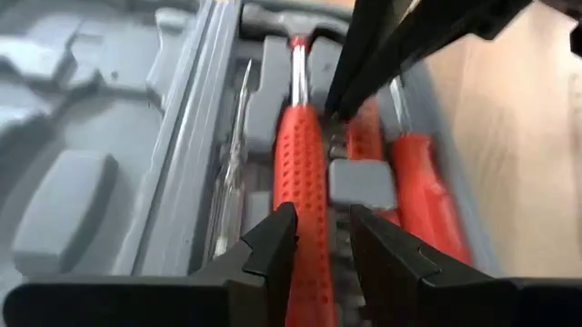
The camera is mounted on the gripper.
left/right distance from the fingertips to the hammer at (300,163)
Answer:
0.7cm to the left.
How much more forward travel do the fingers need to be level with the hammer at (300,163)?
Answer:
Roughly 2.4cm.
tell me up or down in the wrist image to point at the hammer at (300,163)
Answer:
Needs to go up.
